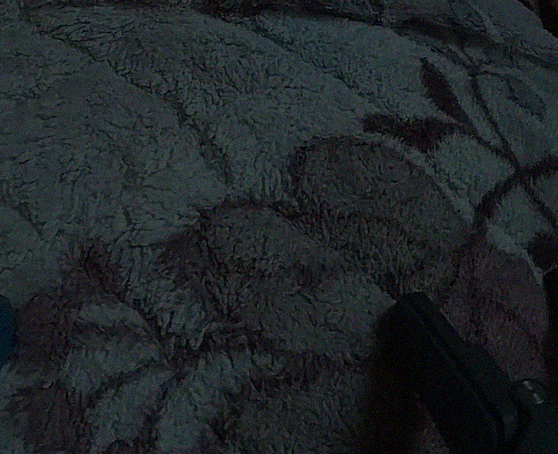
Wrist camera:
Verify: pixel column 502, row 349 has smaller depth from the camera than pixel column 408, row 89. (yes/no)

yes

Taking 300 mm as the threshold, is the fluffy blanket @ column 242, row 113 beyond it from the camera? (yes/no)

no

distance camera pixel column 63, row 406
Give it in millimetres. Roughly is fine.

91

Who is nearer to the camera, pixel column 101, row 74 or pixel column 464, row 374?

pixel column 464, row 374

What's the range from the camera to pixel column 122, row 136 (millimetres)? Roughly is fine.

127

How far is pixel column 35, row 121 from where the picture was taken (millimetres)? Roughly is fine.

126

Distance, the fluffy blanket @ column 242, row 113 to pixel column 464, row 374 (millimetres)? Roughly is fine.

99

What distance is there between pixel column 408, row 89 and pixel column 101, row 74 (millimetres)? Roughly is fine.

111

